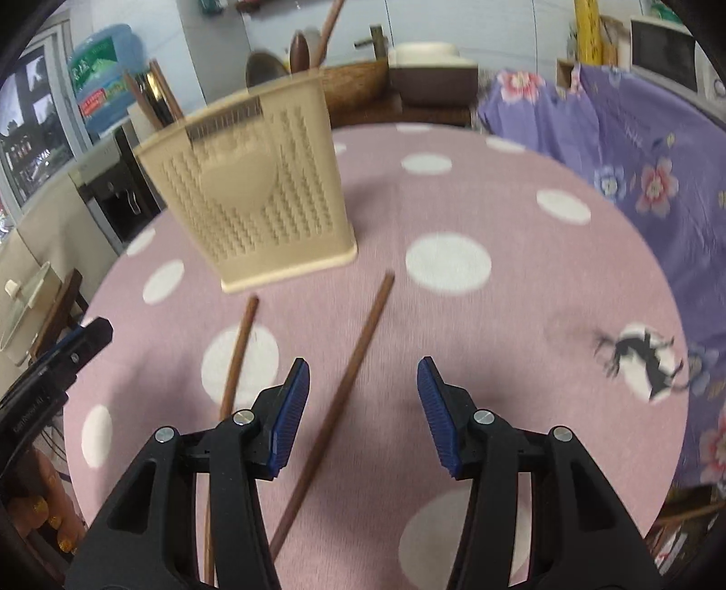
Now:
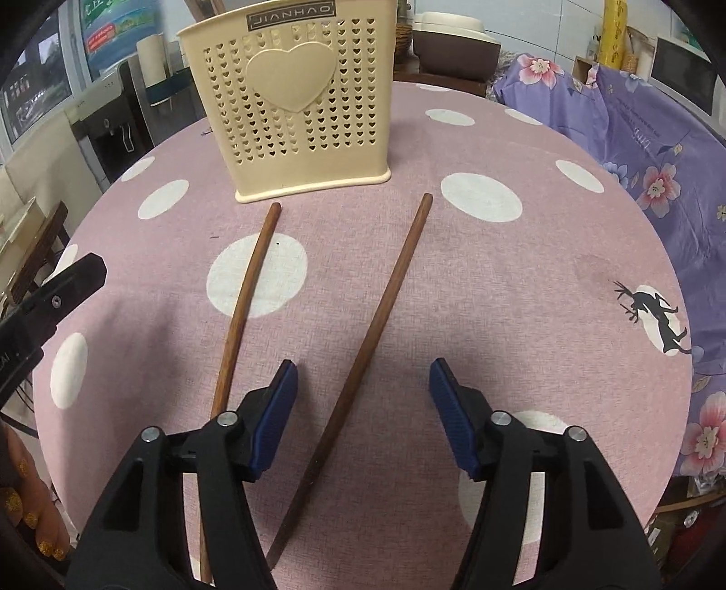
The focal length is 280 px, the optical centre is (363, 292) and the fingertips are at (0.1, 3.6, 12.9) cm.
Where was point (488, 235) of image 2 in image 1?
[449, 309]
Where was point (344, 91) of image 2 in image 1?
[292, 183]
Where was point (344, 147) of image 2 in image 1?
[305, 234]
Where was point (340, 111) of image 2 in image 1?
[293, 202]
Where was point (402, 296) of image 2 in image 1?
[357, 386]
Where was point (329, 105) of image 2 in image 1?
[281, 197]
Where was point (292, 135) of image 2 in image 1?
[256, 229]
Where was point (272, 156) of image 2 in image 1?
[243, 250]
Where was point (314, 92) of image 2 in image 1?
[265, 189]
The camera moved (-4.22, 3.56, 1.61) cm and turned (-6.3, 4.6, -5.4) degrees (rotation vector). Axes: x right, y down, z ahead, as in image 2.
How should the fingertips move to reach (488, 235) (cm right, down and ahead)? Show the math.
In image 1: (449, 309)
Lens distortion: too large to triangulate
Depth by eye ≈ 17.7 cm
Right of the camera ≈ 8.7 cm
Down from the camera ≈ -4.0 cm
From the fingertips = (right, down, depth) - fingertips = (8.7, -4.0, 17.7) - (0.1, 3.6, 12.9) = (8.6, -7.6, 4.8) cm
Would closing now pinch that exact spot? no
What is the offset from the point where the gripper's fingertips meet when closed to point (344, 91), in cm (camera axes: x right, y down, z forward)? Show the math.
In image 1: (292, 183)
Lens distortion: significant, but it mostly cancels in the depth
Without the rotation = (292, 183) rotated by (6.3, -4.6, 5.4) degrees = (276, 135)
Shift in x = 276 - 344 = -68 px
Pixels from centre = 276 - 363 = -87 px
Depth = (focal length * move right - pixels from centre * move ahead) / shift = (280 * (-4.22) - (-87) * 1.61) / (-68) = (-1181.6 - (-140.07)) / (-68) = -1041.53 / (-68) = 15.3 cm
Right of the camera ≈ -1.3 cm
Down from the camera ≈ -13.6 cm
From the fingertips = (right, down, depth) - fingertips = (-1.3, -13.6, 15.3) - (0.1, 3.6, 12.9) = (-1.4, -17.2, 2.4) cm
Would closing now pinch that exact spot? no
